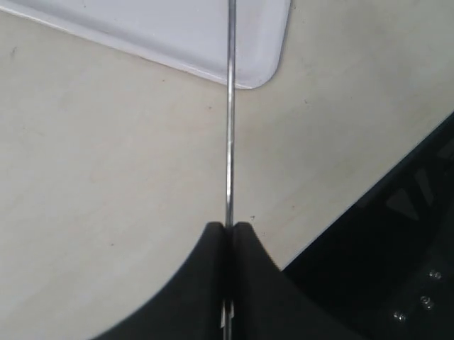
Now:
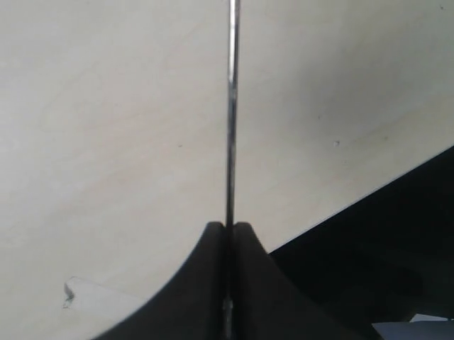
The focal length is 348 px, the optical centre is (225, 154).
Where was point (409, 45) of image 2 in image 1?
[290, 132]
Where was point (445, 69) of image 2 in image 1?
[325, 145]
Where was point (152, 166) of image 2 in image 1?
[88, 267]
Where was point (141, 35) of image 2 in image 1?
[68, 159]
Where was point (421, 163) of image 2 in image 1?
[330, 222]
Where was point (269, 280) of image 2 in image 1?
on the gripper
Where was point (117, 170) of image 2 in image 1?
[55, 276]
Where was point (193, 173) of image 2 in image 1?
[127, 267]
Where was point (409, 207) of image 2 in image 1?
[333, 264]
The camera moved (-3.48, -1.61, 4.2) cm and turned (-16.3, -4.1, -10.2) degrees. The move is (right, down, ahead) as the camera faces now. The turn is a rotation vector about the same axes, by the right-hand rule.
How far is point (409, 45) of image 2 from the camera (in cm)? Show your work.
Match in image 1: (290, 132)
Lens distortion: small
Without the rotation = (290, 132) rotated by (16.3, 4.1, 10.2) degrees = (333, 43)
Disparity in x = 333 - 409 = -76 px
Pixels from centre = 333 - 225 = 108 px
Depth = (focal length * move right - pixels from centre * move ahead) / disparity = (348 * (-3.48) - 108 * 4.2) / (-76) = (-1211.04 - 453.6) / (-76) = -1664.64 / (-76) = 21.9 cm
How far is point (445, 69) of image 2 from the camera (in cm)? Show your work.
Match in image 1: (325, 145)
Lens distortion: small
Without the rotation = (325, 145) rotated by (16.3, 4.1, 10.2) degrees = (367, 63)
Disparity in x = 367 - 445 = -78 px
Pixels from centre = 367 - 225 = 142 px
Depth = (focal length * move right - pixels from centre * move ahead) / disparity = (348 * (-3.48) - 142 * 4.2) / (-78) = (-1211.04 - 596.4) / (-78) = -1807.44 / (-78) = 23.2 cm
